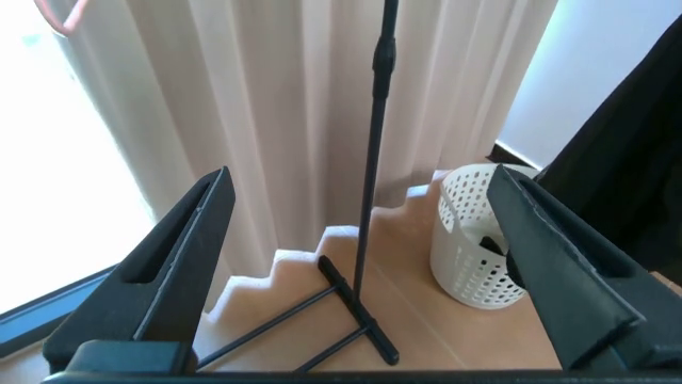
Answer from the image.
Say how far the spot at pixel <500, 130> is from the spot at pixel <583, 172>.
a: 1087mm
b: 1878mm
a
Say the depth of the spot at pixel <347, 202>.
a: 199mm
b: 364mm
c: 1219mm
d: 666mm
c
Is the distance from the camera to the spot at pixel <310, 65> greater than the distance to the spot at pixel <500, 130>?
a: No
b: Yes
a
Compared with the spot at pixel <172, 112>, is the spot at pixel <216, 339> farther from the camera?
a: Yes
b: No
a
Tell me if the spot at pixel <583, 172> is farther away than the spot at pixel <55, 282>.
a: No
b: Yes
a
The spot at pixel <216, 339> is how far from the spot at pixel <55, 282>?
a: 338mm
b: 507mm
c: 225mm
b
